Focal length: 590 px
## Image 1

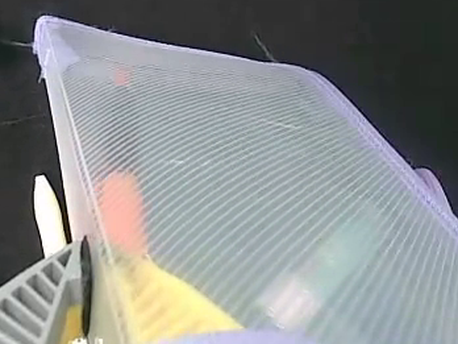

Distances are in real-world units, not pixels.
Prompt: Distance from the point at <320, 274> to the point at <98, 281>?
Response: 9.0 centimeters

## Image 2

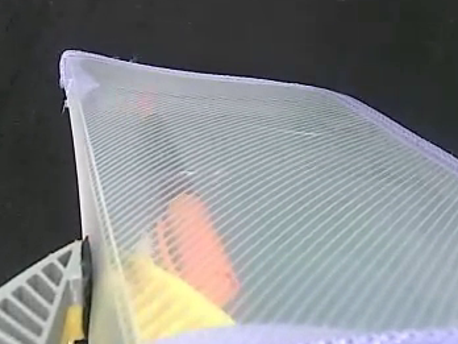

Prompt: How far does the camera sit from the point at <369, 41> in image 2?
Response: 30.0 centimeters

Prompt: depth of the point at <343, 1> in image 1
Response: 31.4 centimeters

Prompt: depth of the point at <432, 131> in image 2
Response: 30.3 centimeters

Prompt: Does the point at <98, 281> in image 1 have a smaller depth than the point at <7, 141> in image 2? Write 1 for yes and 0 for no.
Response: 1

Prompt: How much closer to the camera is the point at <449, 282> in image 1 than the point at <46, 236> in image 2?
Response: 6.4 centimeters

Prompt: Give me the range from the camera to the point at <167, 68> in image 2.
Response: 28.3 centimeters

